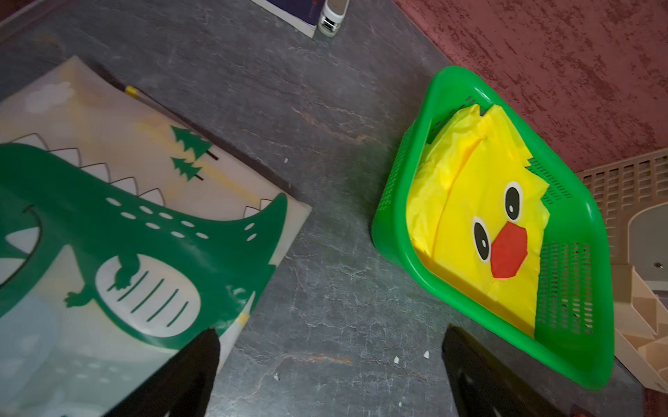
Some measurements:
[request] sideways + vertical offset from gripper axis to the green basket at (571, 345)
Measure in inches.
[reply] right 13.2 in; down 8.7 in
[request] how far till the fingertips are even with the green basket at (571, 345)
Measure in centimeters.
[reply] 14.6 cm
